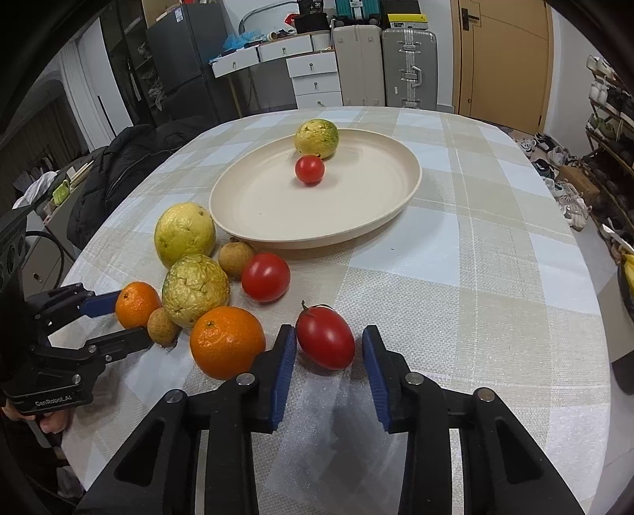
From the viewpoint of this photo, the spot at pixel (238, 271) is 0.158 m away.
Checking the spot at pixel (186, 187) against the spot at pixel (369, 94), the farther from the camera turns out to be the spot at pixel (369, 94).
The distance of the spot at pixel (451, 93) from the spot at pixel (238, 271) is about 2.278 m.
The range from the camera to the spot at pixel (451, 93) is 1.433 m.
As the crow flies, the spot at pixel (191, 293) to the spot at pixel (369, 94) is 1.741 m.
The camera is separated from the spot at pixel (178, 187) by 0.300 m.
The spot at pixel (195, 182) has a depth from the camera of 0.294 m.
